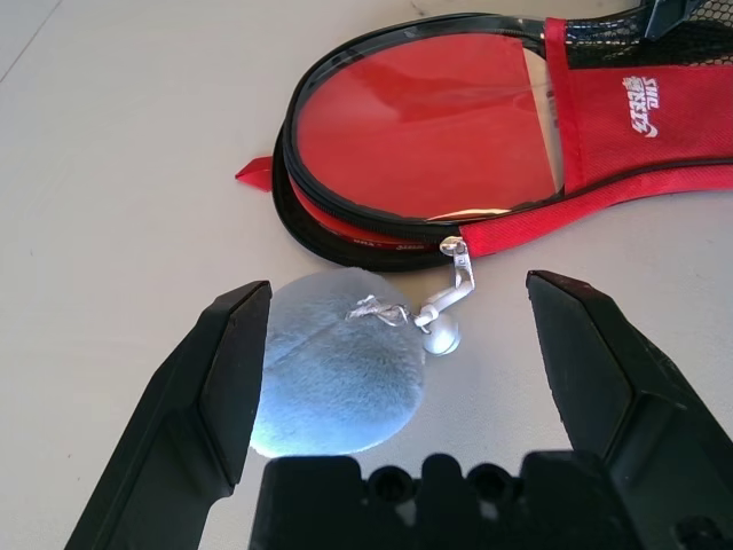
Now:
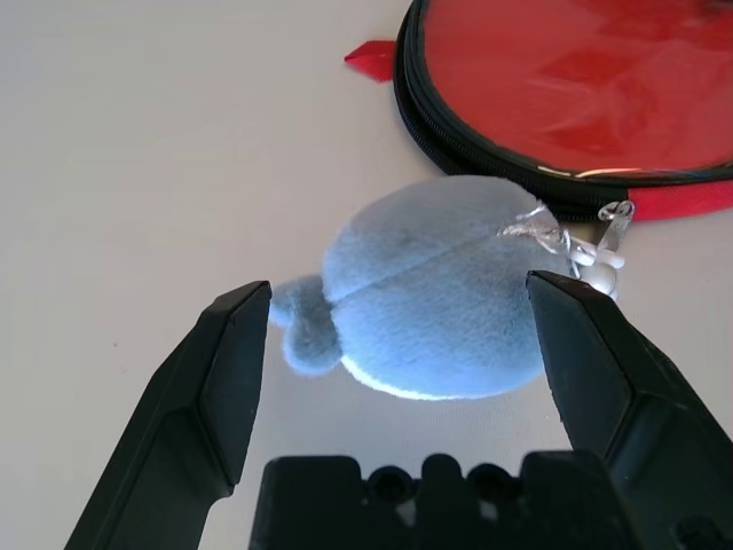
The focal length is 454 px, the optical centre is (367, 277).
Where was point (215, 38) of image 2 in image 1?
[123, 173]
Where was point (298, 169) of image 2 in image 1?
[203, 278]
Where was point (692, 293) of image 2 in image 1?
hidden
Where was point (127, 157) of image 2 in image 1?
[52, 291]
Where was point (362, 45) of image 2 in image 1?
[249, 163]
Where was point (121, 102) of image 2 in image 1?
[44, 242]
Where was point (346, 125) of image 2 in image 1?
[240, 234]
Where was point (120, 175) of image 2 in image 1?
[47, 308]
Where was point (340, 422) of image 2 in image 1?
hidden
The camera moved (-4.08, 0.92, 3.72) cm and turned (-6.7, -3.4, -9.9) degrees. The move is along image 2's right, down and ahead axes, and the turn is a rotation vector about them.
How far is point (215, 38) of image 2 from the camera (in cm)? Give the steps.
In image 1: (123, 173)
Lens distortion: small
Corrected for the turn = (123, 173) rotated by (6.7, 3.4, 9.9) degrees = (174, 80)
Disparity in y = 80 - 38 = 42 px
Pixels from centre = 80 - 277 = -197 px
Depth = (focal length * move down - pixels from centre * move ahead) / disparity = (454 * 0.92 - (-197) * 3.72) / 42 = (417.68 - (-732.84)) / 42 = 1150.52 / 42 = 27.4 cm
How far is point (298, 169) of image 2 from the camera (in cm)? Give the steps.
In image 1: (203, 278)
Lens distortion: small
Corrected for the turn = (203, 278) rotated by (6.7, 3.4, 9.9) degrees = (238, 200)
Disparity in x = 238 - 298 = -60 px
Pixels from centre = 238 - 367 = -129 px
Depth = (focal length * move right - pixels from centre * move ahead) / disparity = (454 * (-4.08) - (-129) * 3.72) / (-60) = (-1852.32 - (-479.88)) / (-60) = -1372.44 / (-60) = 22.9 cm
